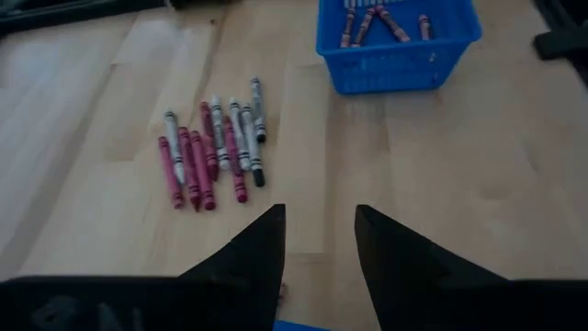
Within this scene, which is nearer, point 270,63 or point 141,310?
point 141,310

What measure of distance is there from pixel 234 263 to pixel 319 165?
0.178 m

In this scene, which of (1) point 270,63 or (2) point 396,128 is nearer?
(2) point 396,128

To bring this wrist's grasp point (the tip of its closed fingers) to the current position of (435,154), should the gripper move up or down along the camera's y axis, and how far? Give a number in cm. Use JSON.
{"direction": "up", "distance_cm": 2.9}

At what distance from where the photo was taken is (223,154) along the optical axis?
25.2cm

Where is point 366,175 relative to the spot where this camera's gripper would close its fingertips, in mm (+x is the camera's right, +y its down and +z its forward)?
(43, -14, 115)

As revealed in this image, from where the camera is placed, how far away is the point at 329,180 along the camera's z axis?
228 mm

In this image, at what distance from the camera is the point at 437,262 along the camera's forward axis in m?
0.064

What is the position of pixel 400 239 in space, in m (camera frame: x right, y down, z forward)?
(0.027, 0.018, 0.076)

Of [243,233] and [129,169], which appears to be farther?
[129,169]

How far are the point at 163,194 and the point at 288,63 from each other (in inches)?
6.97

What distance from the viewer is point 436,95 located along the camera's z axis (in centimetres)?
25.2

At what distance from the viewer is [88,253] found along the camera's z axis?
0.233 m

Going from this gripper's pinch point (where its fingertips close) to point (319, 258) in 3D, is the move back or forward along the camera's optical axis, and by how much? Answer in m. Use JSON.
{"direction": "forward", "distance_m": 0.088}

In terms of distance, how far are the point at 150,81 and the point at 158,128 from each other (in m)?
0.080

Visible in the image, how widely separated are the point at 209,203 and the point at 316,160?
0.090 meters

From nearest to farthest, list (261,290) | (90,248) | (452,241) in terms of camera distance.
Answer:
(261,290), (452,241), (90,248)

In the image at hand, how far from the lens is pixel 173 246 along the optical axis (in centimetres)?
22.2

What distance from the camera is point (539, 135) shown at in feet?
0.705

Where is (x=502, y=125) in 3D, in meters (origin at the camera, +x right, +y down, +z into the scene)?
(0.157, -0.033, 0.225)

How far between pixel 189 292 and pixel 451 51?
0.239 metres

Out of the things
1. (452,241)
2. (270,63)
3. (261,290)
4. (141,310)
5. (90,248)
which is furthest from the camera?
(270,63)

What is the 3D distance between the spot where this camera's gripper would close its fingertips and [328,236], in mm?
100

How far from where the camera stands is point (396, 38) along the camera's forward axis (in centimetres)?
29.6

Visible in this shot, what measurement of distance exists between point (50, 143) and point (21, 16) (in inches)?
12.29

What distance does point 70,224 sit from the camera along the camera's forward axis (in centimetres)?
25.1

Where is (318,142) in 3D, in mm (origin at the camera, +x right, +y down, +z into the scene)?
(18, -22, 249)
